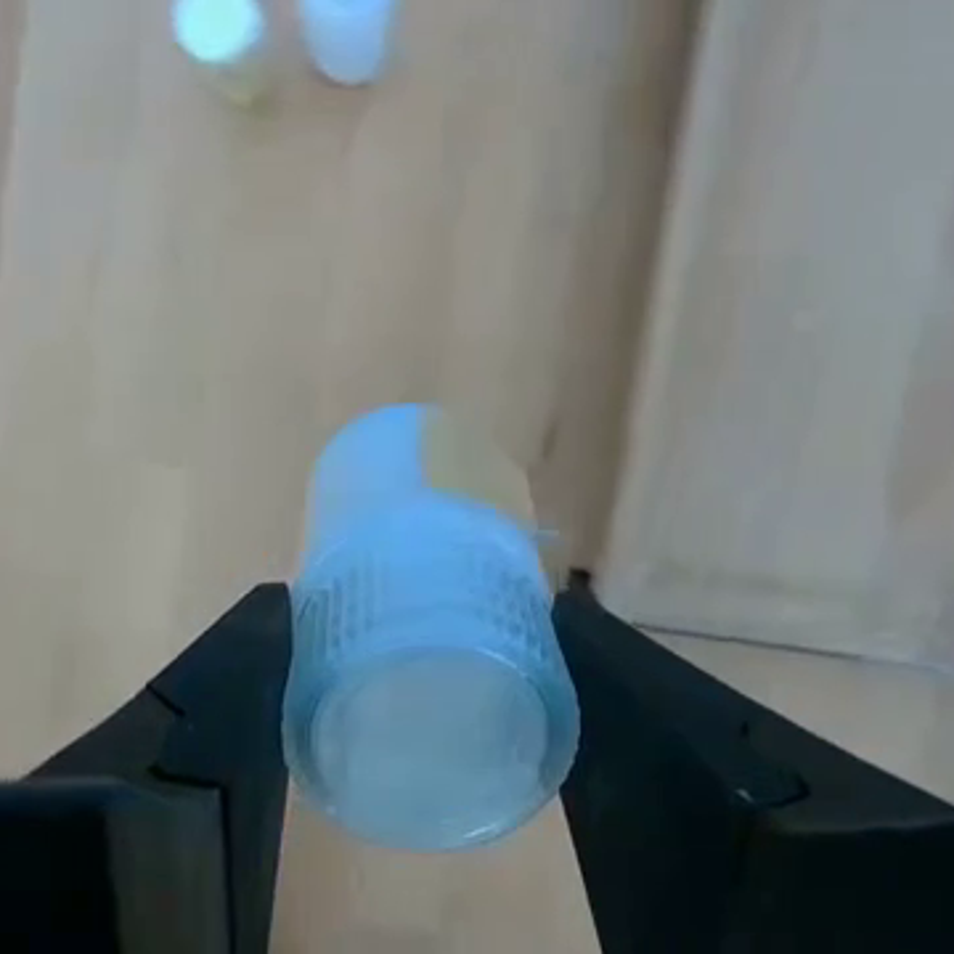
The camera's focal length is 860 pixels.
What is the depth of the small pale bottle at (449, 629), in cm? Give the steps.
Actual size ≈ 2.8 cm
Opposite edges: (292, 619), (554, 637)
Size in the image = √((554 - 292)² + (637 - 619)²) = 263 px
Depth = focal length · actual size / size in the image = 860 · 2.8 / 263 = 9.2 cm
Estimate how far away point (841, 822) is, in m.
0.055
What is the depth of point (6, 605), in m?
0.380
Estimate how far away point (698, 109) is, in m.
0.296
